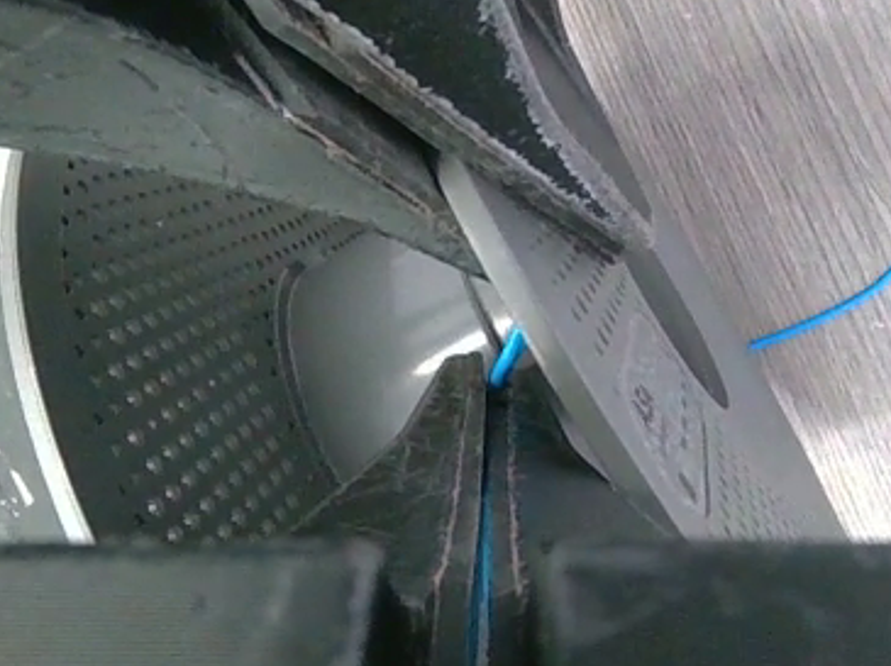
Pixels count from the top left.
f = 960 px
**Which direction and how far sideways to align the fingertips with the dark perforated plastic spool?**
0.053 m to the left

